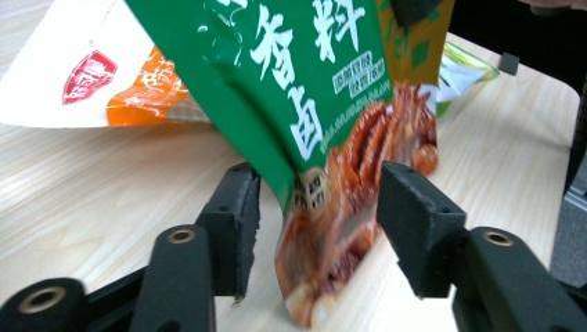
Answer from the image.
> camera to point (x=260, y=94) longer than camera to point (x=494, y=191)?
no
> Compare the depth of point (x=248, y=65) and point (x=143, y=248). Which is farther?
point (x=143, y=248)
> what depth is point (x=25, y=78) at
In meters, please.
~0.178 meters
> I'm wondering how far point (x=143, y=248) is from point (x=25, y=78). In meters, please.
~0.124 meters
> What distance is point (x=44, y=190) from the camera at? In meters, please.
~0.194 meters
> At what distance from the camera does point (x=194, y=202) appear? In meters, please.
~0.202 meters
